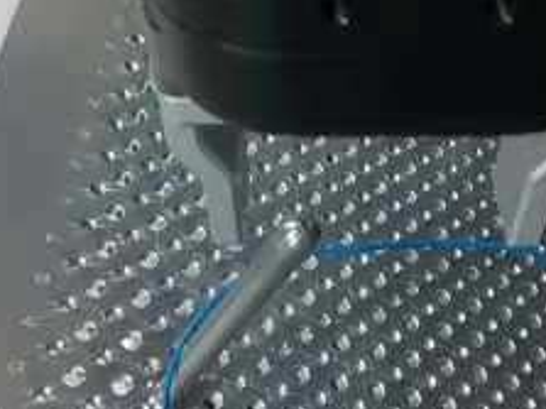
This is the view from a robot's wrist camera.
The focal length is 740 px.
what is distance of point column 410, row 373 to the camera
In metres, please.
About 0.375 metres from the camera.

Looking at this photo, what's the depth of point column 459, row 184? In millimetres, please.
It's 451 millimetres away.

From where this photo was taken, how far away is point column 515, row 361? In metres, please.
Looks like 0.402 metres.

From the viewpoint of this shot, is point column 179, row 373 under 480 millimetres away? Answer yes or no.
yes

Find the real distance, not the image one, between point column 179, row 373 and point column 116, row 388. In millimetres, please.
42 millimetres

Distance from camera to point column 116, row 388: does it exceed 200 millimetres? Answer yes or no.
yes

